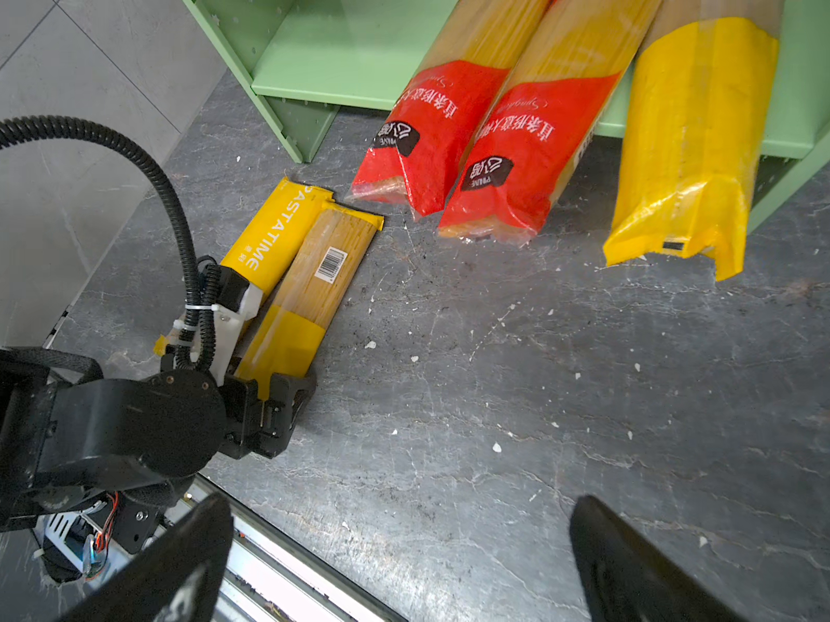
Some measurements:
**Question:** Measure the sideways offset of the barcode spaghetti bag at (533, 137) from the jaws. Answer in centimeters. Roughly is fine.
**Answer:** right: 8

**Question:** Operator question: how far should I jog the arm left/right and up/down to center on the yellow bag at (706, 68), in centimeters? Roughly is fine.
**Answer:** right: 18, then up: 12

**Question:** How far forward along the approach axis does the yellow bag at (706, 68) sit relative to the gripper's fingertips, in centimeters? Roughly is fine.
**Answer:** 19

**Question:** Please estimate how far the barcode spaghetti bag at (533, 137) lies ahead of the gripper tips along its pointing axis. Answer in centimeters. Roughly is fine.
**Answer:** 18

